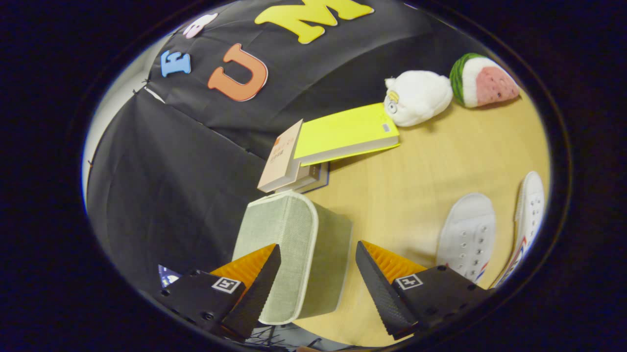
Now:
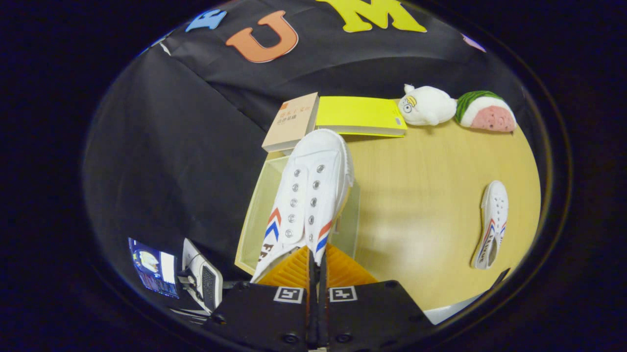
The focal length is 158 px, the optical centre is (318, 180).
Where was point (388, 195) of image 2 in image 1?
[386, 226]
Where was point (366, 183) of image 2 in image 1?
[361, 213]
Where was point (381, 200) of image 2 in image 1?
[378, 232]
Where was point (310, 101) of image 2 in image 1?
[295, 131]
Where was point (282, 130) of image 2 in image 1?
[273, 169]
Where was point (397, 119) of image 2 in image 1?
[385, 125]
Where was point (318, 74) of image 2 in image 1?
[302, 97]
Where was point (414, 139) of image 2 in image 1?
[413, 143]
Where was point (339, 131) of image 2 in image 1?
[323, 158]
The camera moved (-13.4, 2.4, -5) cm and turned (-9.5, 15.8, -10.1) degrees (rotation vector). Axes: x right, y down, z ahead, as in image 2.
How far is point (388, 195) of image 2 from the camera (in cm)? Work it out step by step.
Same point in image 1: (386, 226)
Lens distortion: too large to triangulate
Depth by eye ~ 35.3 cm
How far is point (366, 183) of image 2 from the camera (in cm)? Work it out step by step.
Same point in image 1: (361, 213)
Lens distortion: too large to triangulate
Depth by eye ~ 39.5 cm
